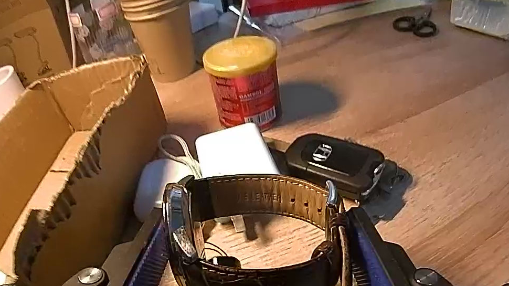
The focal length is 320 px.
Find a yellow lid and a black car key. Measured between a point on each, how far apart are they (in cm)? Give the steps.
Yellow lid: at (240, 55), depth ≈ 24.0 cm
Black car key: at (335, 161), depth ≈ 20.0 cm
Offset across the image ≈ 9.7 cm
Depth offset = 24.0 - 20.0 = 4.0 cm
Distance = √(offset across the image² + depth offset²) = √(9.7² + 4.0²) = 10.5 cm
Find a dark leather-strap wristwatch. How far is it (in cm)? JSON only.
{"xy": [256, 271], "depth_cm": 8.6}
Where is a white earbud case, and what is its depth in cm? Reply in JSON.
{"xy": [156, 182], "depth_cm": 20.3}
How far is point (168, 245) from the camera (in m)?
0.097
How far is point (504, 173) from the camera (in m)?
0.186
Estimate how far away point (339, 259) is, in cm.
9.4
